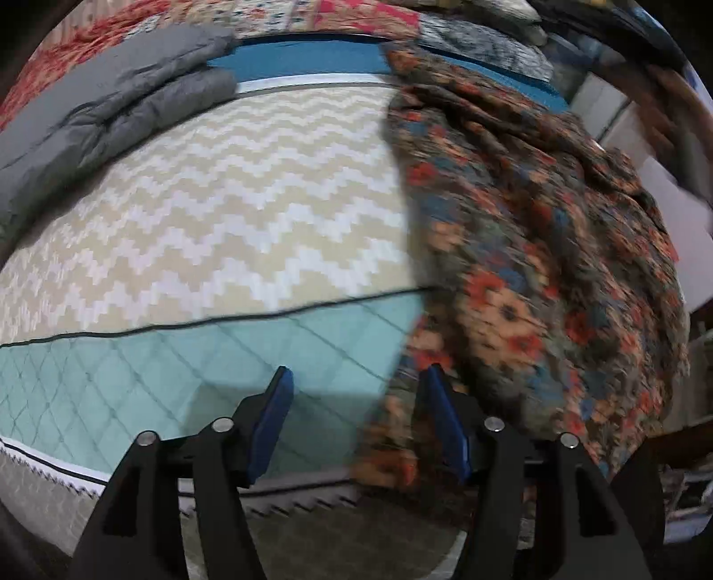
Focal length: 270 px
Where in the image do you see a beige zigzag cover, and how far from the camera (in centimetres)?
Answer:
column 232, row 209, 14.2 centimeters
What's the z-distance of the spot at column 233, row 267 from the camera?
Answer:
12.7 centimeters.
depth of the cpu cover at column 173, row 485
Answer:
Not in the image.
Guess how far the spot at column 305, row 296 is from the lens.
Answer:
12.6 centimeters.
